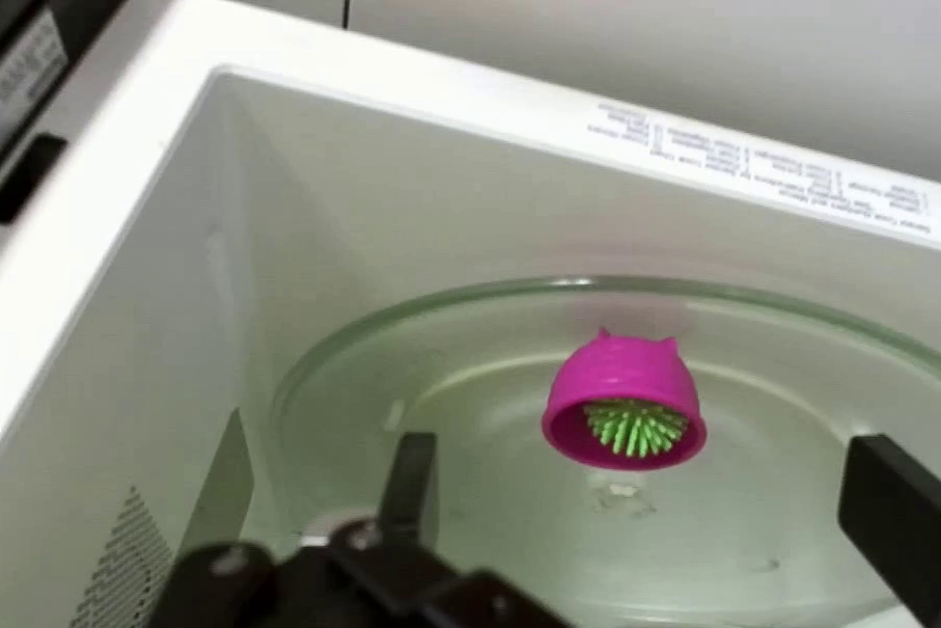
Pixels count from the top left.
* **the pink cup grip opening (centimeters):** 5.4
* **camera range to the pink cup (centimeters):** 27.4
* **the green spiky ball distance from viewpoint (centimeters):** 28.8
